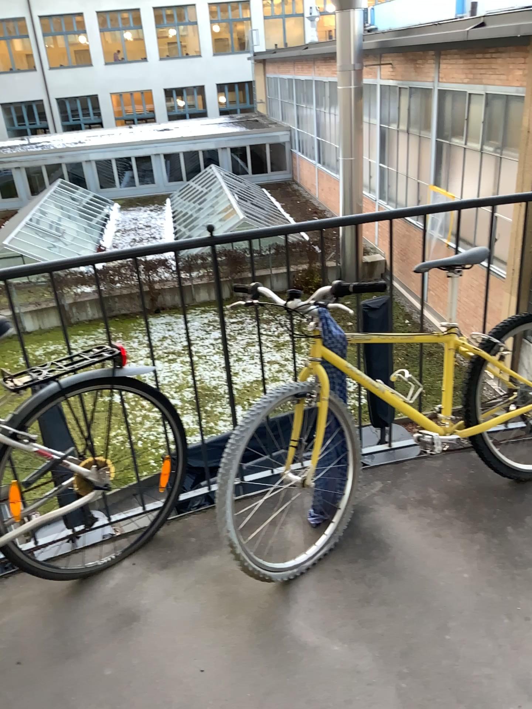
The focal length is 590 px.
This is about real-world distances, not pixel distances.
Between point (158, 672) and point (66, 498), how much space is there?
1.93 feet

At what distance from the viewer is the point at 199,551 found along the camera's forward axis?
203cm

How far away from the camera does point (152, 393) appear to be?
1.97 m

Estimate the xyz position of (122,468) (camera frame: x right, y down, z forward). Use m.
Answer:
(-0.49, 0.41, 2.01)

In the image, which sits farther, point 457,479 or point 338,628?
point 457,479

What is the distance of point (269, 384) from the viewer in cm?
198

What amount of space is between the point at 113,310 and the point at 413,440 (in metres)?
1.32

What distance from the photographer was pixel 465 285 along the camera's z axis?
2.23 meters

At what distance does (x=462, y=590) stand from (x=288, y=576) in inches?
21.1

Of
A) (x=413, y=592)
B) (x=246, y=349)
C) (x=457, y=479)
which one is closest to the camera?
(x=413, y=592)

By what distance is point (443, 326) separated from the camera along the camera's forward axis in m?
2.18

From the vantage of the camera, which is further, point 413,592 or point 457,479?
point 457,479

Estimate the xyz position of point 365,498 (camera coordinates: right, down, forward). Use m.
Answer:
(0.38, 0.57, 2.21)

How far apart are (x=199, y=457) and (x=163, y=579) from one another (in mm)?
452

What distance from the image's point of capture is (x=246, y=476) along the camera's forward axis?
2182mm

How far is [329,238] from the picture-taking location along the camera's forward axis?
2.03 meters

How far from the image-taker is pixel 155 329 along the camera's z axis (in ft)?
6.44

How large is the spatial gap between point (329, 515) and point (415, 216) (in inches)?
44.2

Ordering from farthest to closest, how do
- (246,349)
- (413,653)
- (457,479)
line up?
(457,479), (246,349), (413,653)

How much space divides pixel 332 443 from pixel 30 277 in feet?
3.84

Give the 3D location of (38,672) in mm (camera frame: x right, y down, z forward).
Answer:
(-634, 916, 1655)

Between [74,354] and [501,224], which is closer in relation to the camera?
[74,354]

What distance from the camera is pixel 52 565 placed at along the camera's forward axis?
1.99 meters
